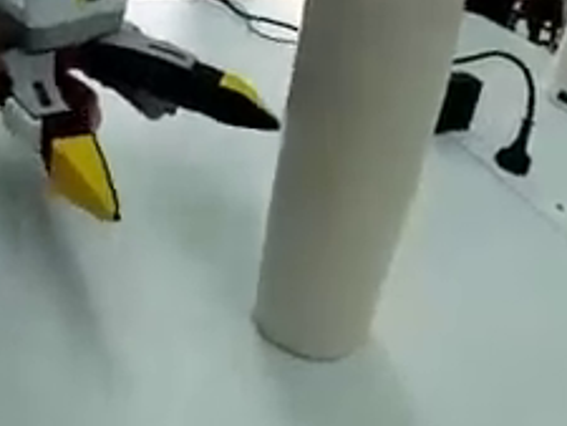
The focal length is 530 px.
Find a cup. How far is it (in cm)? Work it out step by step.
Pixel: (349, 134)
Edge pixels: (284, 111), (431, 137)
Apparent size = √((431 - 284)² + (137 - 111)²) = 149 px
Real size ≈ 6.0 cm
Distance = focal length · real size / apparent size = 530 · 6.0 / 149 = 21.3 cm
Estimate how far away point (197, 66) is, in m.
0.319
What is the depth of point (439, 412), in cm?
26.2
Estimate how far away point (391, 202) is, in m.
0.217
